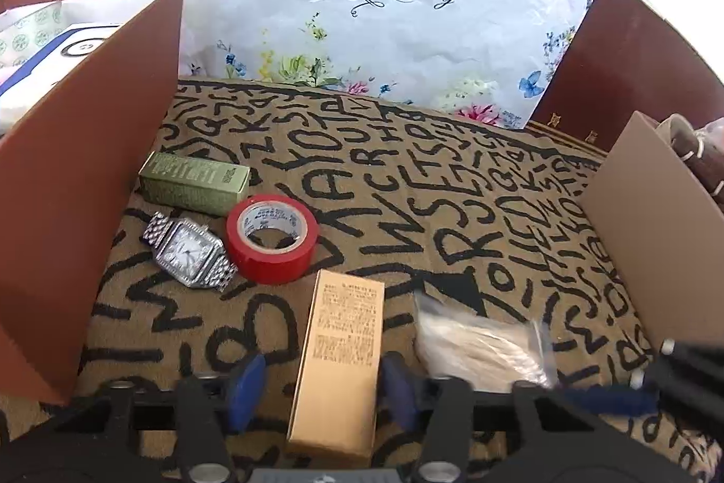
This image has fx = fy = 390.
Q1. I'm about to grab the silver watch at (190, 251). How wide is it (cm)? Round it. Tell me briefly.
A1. The silver watch at (190, 251) measures 3 centimeters across.

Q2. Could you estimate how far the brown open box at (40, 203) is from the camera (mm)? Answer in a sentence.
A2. The camera sees the brown open box at (40, 203) at a depth of 100 millimeters.

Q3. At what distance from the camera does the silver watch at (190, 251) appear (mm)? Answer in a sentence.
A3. In this image, the depth of the silver watch at (190, 251) is roughly 186 millimeters.

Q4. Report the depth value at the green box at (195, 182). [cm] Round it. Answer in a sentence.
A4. Relative to the camera, the green box at (195, 182) sits at a depth of 20 centimeters.

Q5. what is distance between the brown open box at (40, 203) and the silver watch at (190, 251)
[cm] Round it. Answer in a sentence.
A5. The Euclidean distance from the brown open box at (40, 203) to the silver watch at (190, 251) measures 9 centimeters.

